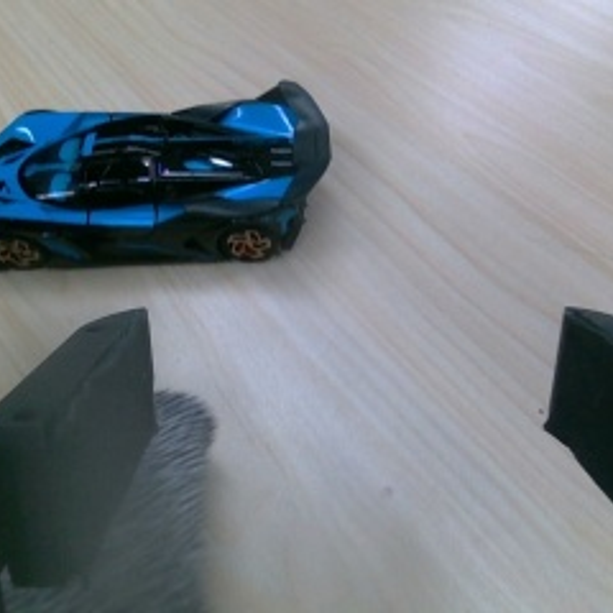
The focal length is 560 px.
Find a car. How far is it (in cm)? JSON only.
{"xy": [93, 187], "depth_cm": 20.1}
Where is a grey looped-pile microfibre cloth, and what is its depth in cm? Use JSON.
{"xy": [141, 581], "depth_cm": 14.5}
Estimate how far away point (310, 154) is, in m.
0.204
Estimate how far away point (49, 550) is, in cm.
6.7
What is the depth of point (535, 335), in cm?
19.7
